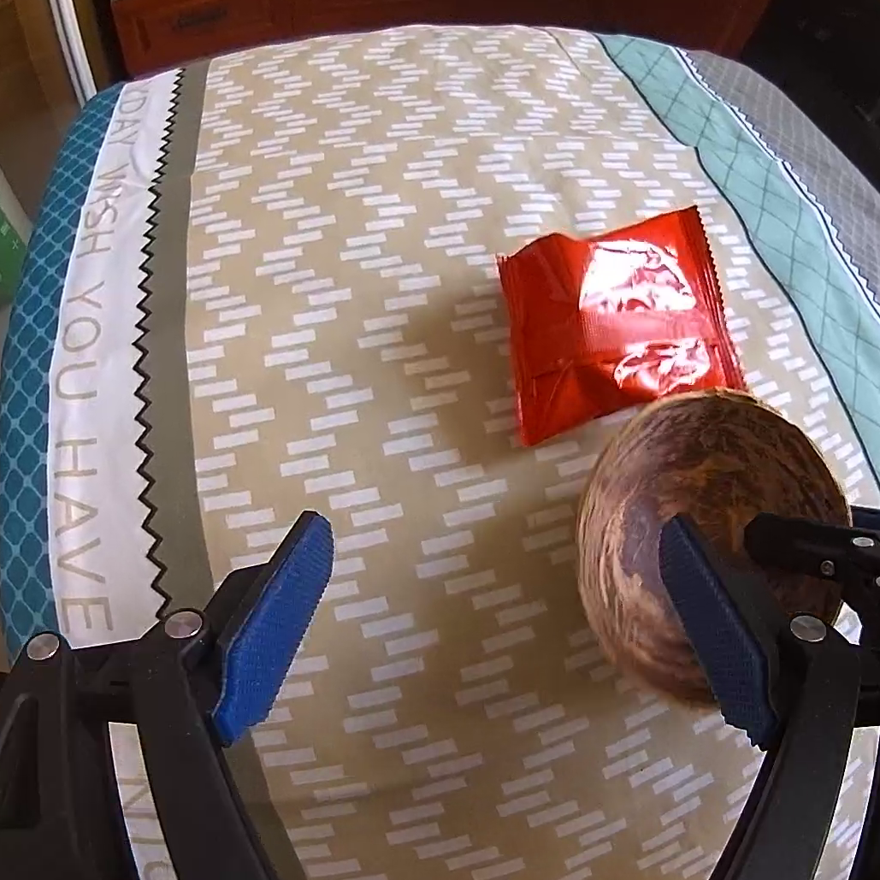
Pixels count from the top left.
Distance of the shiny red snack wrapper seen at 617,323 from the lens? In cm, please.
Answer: Around 16.9 cm
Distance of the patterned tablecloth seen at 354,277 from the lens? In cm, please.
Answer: Around 19.9 cm
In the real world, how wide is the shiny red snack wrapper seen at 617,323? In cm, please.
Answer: Around 5.9 cm
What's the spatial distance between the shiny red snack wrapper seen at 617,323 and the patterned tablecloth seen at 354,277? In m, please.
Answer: Around 0.102 m
